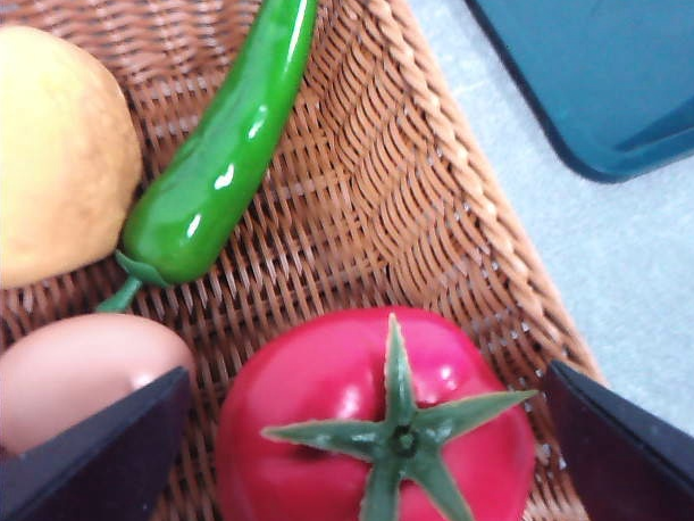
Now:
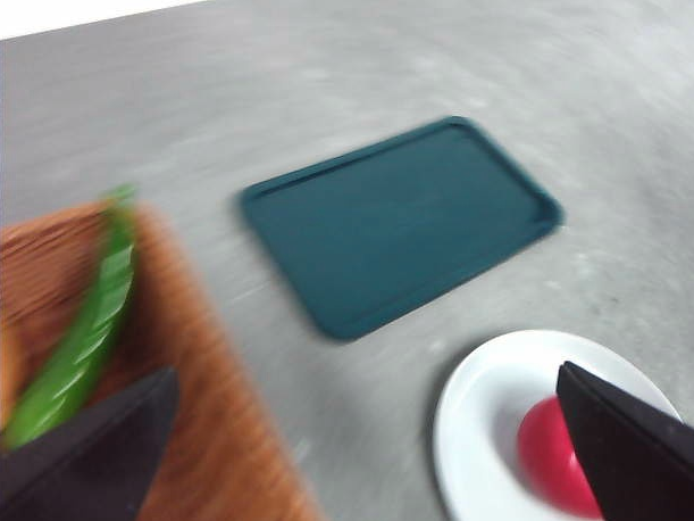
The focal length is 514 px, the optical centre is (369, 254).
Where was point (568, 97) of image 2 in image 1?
out of view
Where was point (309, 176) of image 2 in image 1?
out of view
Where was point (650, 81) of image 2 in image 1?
out of view
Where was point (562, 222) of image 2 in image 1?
out of view
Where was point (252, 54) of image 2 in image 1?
out of view
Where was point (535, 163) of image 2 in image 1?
out of view
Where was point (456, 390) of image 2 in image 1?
out of view
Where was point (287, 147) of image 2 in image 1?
out of view
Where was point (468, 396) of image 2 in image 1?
out of view
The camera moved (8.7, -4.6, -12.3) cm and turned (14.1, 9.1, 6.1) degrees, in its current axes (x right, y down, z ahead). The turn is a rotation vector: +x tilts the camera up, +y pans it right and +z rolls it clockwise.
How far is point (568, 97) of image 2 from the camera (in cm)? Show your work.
Same point in image 1: out of view, so can't triangulate
Estimated depth ~ 61.2 cm
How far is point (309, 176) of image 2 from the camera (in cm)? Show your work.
Same point in image 1: out of view, so can't triangulate
Estimated depth ~ 46.3 cm
